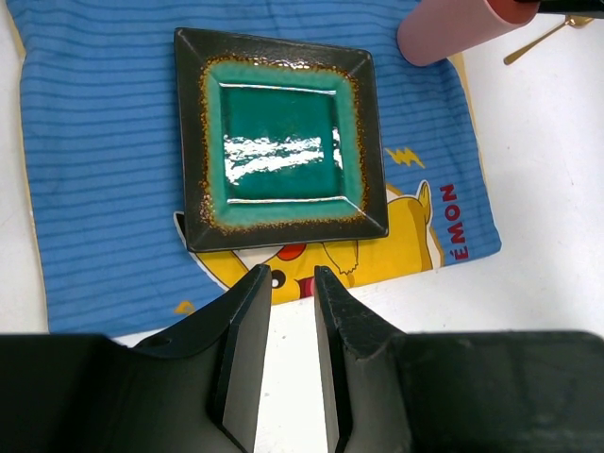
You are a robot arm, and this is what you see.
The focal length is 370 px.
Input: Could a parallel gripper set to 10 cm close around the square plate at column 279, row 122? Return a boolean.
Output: False
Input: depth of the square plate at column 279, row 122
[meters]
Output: Approximately 0.374 m.
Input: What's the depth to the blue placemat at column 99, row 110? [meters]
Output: The depth is 0.323 m.
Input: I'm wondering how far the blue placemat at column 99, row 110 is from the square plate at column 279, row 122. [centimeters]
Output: Straight line: 16.4 cm.
